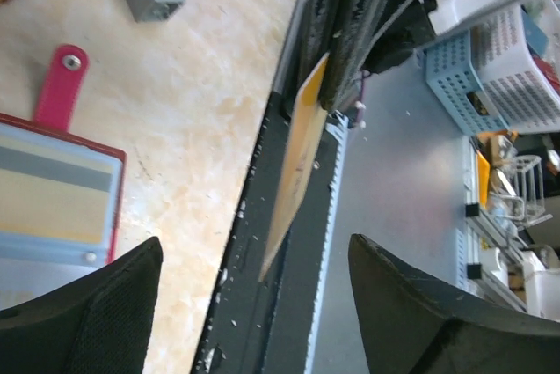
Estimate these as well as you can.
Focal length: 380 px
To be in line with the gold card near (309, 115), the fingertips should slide 16 mm to the right.
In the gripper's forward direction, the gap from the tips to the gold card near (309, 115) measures 12 mm.
